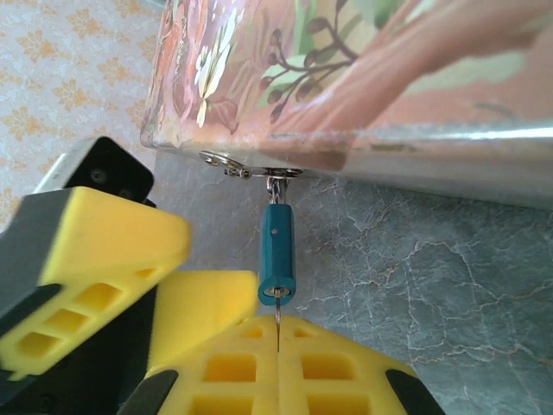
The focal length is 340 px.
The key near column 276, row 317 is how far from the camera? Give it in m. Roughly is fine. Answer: About 0.09 metres.
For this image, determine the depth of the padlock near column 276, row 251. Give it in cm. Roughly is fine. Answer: About 10 centimetres.
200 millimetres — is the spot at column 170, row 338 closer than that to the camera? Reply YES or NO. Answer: YES.
